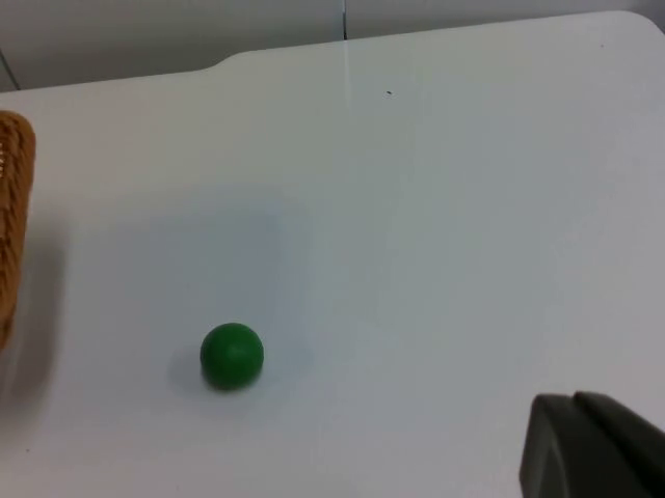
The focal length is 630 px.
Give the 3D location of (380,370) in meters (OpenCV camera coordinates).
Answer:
(0.035, 0.073, 0.446)

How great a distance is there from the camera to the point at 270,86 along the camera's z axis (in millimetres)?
694

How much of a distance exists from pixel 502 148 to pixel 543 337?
215 mm

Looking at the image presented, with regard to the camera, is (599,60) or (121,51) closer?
(599,60)

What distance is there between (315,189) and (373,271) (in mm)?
113

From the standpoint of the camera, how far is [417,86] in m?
0.674

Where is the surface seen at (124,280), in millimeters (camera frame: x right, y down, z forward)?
(-169, 11, 519)

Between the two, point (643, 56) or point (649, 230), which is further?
point (643, 56)

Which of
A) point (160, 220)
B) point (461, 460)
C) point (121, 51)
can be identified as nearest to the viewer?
point (461, 460)

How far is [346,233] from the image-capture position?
0.537 m

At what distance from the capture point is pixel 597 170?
567mm

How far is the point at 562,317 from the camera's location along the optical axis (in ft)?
1.524

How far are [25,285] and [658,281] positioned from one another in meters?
0.497

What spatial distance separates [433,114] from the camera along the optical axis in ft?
2.098

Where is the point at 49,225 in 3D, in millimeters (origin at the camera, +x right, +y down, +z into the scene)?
(-251, -37, 569)

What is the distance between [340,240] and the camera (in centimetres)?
53.3

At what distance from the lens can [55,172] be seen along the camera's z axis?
618 millimetres

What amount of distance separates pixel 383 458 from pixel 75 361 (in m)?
0.237

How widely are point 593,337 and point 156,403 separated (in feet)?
1.019

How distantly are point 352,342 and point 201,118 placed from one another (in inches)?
12.88

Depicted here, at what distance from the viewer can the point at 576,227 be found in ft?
1.717

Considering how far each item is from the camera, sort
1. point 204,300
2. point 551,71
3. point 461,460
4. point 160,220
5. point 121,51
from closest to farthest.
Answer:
point 461,460, point 204,300, point 160,220, point 551,71, point 121,51

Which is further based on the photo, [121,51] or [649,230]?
[121,51]
